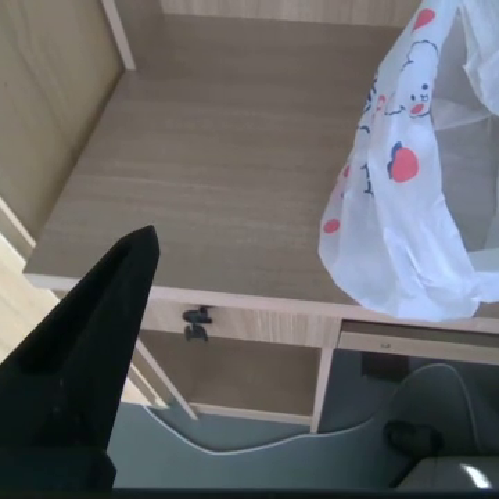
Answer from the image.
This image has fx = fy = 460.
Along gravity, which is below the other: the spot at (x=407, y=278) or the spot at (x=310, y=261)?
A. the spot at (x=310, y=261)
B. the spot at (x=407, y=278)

A

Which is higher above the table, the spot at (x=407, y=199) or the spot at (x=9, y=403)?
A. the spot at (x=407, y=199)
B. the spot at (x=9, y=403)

B

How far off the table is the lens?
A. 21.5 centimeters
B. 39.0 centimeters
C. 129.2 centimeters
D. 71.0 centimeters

B

